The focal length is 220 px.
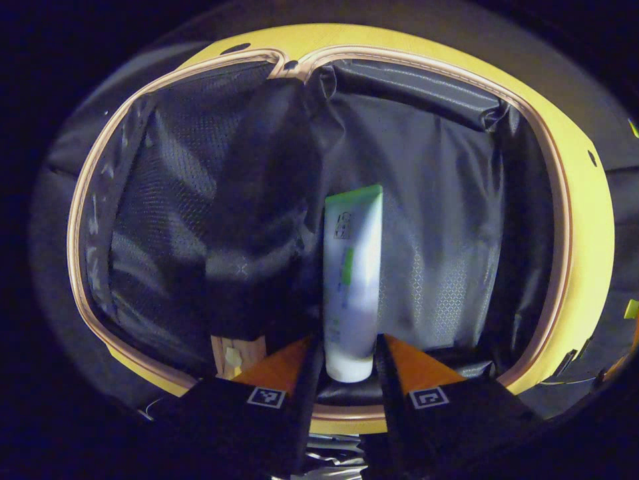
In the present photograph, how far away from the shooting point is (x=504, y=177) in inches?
5.41

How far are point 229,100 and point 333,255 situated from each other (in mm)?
155

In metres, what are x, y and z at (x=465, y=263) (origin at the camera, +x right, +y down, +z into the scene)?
(0.120, 0.022, 0.146)

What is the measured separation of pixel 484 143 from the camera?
5.62 inches

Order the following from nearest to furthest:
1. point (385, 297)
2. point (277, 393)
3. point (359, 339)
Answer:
point (277, 393) < point (359, 339) < point (385, 297)

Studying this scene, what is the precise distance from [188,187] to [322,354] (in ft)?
0.497

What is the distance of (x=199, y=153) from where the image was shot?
12.3 cm

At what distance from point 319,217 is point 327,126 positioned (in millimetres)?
86

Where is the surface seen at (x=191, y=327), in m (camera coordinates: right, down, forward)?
(-0.092, 0.067, 0.118)

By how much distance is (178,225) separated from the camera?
0.399 ft

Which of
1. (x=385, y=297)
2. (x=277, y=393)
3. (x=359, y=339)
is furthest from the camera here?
(x=385, y=297)

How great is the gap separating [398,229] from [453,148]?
0.105 meters

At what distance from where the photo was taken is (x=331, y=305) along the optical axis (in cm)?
11.5

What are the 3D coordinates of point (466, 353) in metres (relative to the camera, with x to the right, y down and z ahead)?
(0.131, 0.121, 0.135)

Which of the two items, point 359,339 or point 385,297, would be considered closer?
point 359,339

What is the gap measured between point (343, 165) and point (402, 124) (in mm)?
72

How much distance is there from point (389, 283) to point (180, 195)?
0.167 meters

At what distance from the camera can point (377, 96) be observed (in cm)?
14.3

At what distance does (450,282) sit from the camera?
14.6 centimetres

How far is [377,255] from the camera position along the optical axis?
0.106 m

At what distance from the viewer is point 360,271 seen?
0.107 metres
